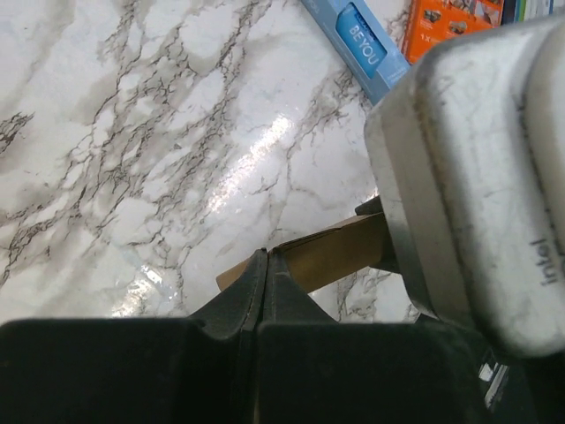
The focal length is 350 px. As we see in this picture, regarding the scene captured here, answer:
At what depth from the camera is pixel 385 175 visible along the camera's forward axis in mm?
58

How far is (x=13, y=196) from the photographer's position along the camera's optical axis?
270mm

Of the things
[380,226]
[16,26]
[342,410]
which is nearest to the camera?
[342,410]

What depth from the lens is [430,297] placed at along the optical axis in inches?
2.13

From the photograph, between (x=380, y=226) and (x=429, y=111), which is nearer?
(x=429, y=111)

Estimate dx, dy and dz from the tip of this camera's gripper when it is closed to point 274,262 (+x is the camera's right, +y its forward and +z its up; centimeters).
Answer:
(0.2, -2.4, 0.2)

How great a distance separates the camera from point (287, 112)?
334mm

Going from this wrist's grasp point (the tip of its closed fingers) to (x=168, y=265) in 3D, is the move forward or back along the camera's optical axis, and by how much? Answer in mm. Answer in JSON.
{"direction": "forward", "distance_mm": 138}

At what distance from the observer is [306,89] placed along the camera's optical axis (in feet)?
1.125

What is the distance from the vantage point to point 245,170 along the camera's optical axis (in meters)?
0.316

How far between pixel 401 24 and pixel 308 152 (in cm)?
19.4

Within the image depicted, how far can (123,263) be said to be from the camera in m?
0.280

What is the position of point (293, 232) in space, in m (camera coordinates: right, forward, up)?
(0.008, 0.316, -0.015)

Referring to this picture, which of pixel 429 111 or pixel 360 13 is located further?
pixel 360 13

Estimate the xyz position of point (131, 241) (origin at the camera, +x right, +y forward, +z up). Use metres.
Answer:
(-0.126, 0.284, -0.021)

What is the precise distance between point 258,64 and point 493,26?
270 mm

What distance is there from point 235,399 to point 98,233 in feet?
0.855

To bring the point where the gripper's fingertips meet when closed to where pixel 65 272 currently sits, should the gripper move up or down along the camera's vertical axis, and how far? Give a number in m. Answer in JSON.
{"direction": "down", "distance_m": 0.025}

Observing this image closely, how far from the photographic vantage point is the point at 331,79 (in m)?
0.351

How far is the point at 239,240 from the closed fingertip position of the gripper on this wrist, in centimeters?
15.8

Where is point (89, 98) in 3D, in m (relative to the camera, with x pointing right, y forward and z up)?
(-0.168, 0.295, 0.101)

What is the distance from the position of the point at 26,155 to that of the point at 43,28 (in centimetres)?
11.4

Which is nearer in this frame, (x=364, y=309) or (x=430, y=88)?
(x=430, y=88)

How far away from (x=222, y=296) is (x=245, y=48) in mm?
305

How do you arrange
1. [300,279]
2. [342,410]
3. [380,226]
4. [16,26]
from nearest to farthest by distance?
1. [342,410]
2. [300,279]
3. [380,226]
4. [16,26]

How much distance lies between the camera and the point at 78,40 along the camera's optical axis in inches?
11.83
